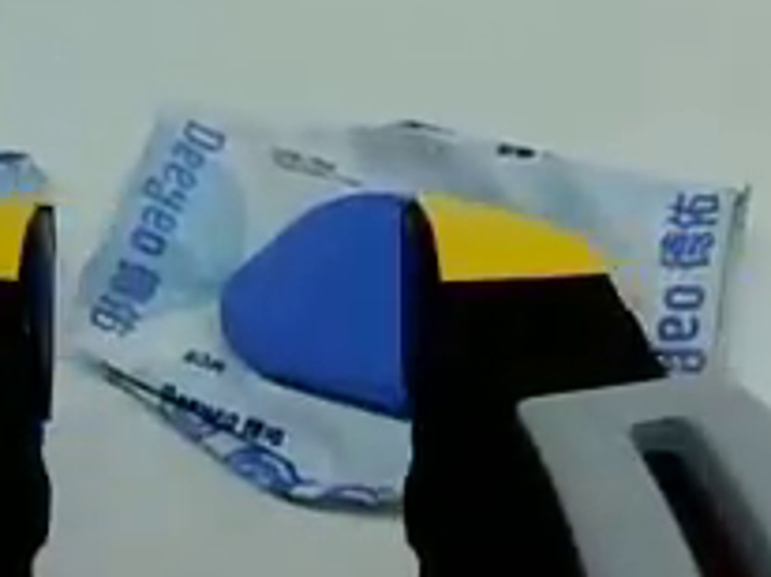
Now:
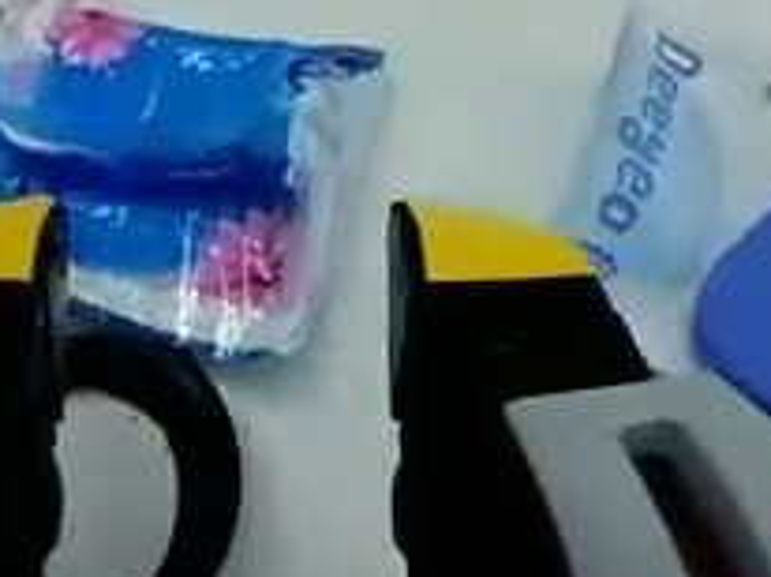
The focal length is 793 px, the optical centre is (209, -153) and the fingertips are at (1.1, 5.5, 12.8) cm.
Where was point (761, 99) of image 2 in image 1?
[271, 161]
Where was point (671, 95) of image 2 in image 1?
[197, 163]
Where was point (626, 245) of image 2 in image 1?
[164, 266]
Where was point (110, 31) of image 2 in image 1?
out of view
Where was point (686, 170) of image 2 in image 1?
[211, 215]
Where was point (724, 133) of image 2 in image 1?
[244, 188]
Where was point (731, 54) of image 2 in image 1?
[248, 130]
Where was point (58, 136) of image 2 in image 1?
out of view
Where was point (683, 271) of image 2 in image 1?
[208, 288]
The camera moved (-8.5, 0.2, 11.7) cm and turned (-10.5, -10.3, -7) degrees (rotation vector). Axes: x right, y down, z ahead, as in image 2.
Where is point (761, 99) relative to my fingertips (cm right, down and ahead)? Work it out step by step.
Same point in image 1: (271, 161)
Lens distortion: too large to triangulate
Depth by eye ≈ 16.5 cm
Right of the camera ≈ 14.6 cm
Down from the camera ≈ 6.7 cm
From the fingertips = (right, down, depth) − fingertips = (14.6, 6.7, 16.5) − (1.1, 5.5, 12.8) = (13.5, 1.2, 3.7) cm
Between the fingers? no
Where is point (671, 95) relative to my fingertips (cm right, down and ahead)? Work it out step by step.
Same point in image 1: (197, 163)
Lens distortion: too large to triangulate
Depth by eye ≈ 17.3 cm
Right of the camera ≈ 12.0 cm
Down from the camera ≈ 6.4 cm
From the fingertips = (right, down, depth) − fingertips = (12.0, 6.4, 17.3) − (1.1, 5.5, 12.8) = (10.9, 0.9, 4.5) cm
Between the fingers? no
